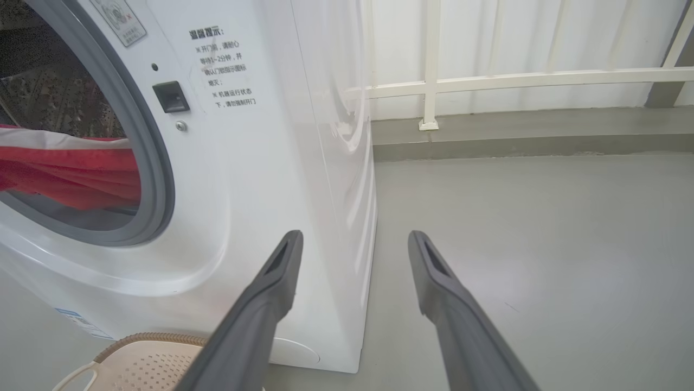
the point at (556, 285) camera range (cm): 52.7
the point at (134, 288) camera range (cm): 37.4
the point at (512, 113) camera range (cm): 110.2
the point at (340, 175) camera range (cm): 32.6
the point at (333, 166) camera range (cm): 29.2
